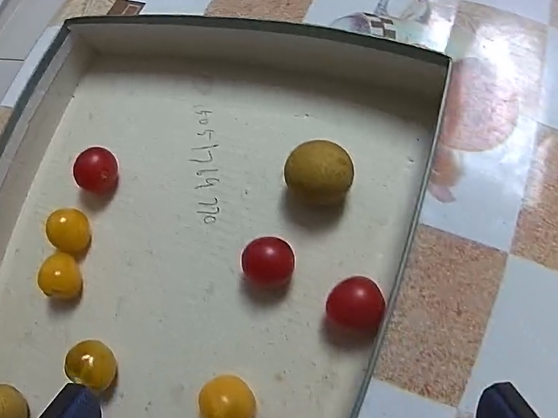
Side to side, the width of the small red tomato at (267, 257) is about two centimetres.
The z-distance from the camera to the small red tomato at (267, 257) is seventeen centimetres.
